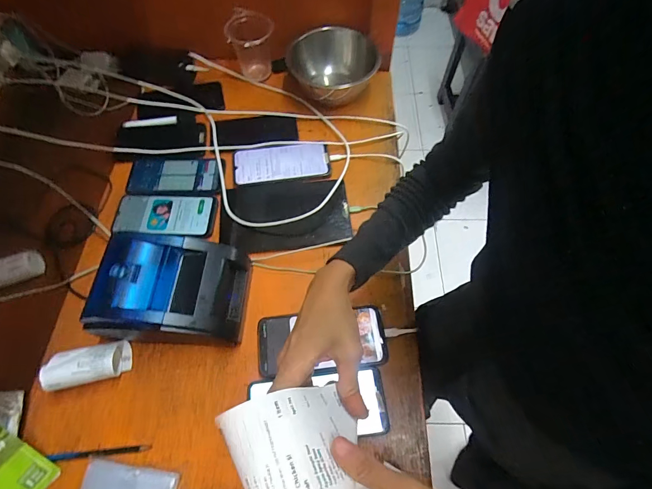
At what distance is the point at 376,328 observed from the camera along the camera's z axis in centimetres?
47.6

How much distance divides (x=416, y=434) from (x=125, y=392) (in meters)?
0.377

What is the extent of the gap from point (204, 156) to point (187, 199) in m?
0.101

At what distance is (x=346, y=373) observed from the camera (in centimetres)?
29.7

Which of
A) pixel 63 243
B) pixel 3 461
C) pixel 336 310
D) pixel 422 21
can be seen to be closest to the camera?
pixel 336 310

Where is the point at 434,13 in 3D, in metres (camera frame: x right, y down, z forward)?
(0.673, -1.430, 2.134)

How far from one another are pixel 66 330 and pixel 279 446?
1.415 feet

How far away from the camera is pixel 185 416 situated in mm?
438

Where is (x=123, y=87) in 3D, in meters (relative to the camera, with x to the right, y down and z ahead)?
(-0.417, -0.322, 0.708)

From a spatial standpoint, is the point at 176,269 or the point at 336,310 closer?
the point at 336,310

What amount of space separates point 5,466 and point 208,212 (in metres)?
0.386

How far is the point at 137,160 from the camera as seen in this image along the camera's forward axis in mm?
623

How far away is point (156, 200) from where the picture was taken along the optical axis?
57.8cm

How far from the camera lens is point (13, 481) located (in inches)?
15.10

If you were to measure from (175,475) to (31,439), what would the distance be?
18.9 centimetres

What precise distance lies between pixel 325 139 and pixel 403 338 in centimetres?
38.7

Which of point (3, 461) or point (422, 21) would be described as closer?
point (3, 461)

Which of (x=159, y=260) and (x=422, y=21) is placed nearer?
(x=159, y=260)

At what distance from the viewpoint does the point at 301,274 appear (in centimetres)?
52.2

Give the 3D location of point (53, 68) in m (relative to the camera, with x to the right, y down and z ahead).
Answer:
(-0.583, -0.376, 0.738)

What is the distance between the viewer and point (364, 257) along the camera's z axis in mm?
351

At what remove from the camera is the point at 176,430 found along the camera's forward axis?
43.1 centimetres

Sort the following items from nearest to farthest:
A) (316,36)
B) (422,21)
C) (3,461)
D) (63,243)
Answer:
(3,461) → (63,243) → (316,36) → (422,21)
